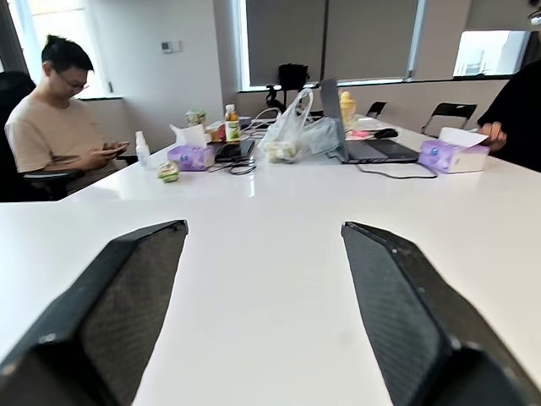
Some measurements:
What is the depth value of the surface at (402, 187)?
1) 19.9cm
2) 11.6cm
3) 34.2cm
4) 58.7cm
4
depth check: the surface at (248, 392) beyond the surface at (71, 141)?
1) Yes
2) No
2
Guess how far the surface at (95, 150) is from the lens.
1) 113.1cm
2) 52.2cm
1
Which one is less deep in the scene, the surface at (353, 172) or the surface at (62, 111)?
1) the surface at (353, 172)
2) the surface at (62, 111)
1
